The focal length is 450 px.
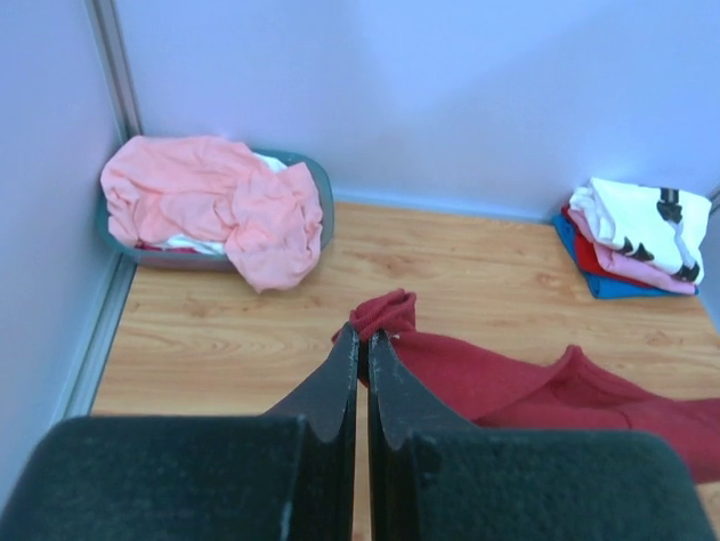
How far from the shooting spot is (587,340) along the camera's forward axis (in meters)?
0.800

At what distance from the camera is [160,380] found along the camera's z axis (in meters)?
0.617

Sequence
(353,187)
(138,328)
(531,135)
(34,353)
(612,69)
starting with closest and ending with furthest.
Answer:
(34,353) → (138,328) → (612,69) → (531,135) → (353,187)

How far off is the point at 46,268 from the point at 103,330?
139 millimetres

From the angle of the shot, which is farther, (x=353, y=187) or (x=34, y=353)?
(x=353, y=187)

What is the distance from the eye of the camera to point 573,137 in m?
0.829

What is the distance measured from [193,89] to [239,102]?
74mm

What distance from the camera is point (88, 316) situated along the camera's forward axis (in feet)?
2.156

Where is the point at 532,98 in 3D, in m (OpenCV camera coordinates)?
(0.298, -0.297, 0.762)

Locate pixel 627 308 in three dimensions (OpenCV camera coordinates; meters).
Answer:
(0.531, 0.076, 0.867)

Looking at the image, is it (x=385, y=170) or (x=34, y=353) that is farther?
(x=385, y=170)

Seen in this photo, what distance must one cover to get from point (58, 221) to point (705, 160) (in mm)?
1142

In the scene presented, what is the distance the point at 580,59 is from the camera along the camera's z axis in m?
0.708

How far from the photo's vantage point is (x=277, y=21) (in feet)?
2.130

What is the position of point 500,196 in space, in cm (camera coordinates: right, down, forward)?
(30.0, -15.7, 94.4)

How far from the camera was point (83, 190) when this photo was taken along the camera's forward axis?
2.099 ft

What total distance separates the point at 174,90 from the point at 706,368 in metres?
1.072

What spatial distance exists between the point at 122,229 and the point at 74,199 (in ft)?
0.241

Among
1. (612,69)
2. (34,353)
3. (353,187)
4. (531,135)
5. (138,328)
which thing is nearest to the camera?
(34,353)

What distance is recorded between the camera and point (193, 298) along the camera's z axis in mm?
703

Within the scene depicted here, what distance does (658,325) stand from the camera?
0.856 m

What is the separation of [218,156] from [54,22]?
11.45 inches

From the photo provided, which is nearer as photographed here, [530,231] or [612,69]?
[612,69]
